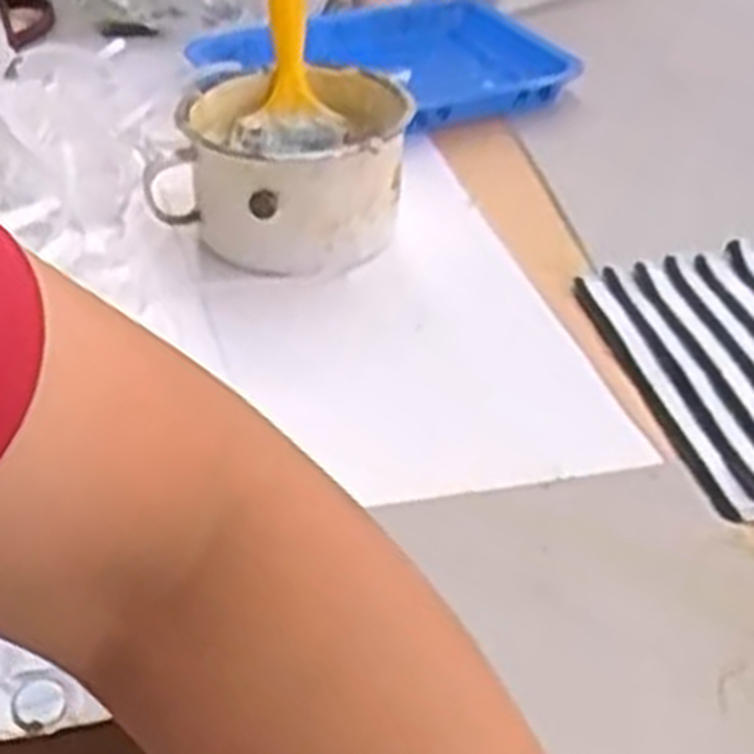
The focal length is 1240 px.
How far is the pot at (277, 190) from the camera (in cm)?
82.9
